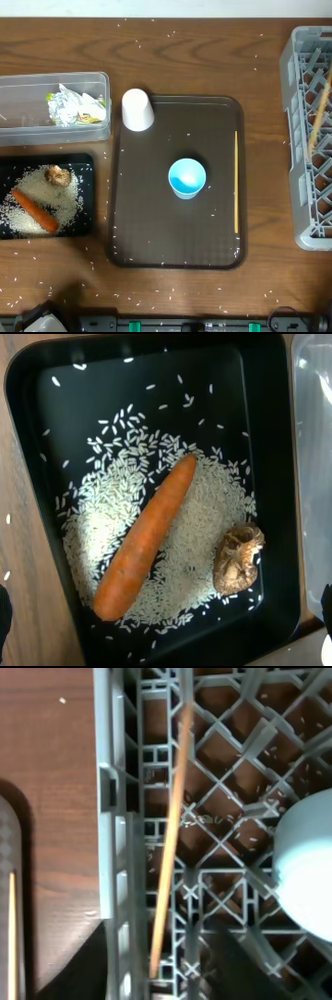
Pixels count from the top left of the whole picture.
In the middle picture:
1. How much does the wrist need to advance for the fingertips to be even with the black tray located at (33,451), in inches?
That'd be 5.0 in.
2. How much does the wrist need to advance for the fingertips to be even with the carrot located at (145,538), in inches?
That'd be 4.9 in.
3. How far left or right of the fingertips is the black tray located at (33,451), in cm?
Something like 8.5 cm to the left.
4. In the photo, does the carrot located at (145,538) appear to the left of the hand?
yes
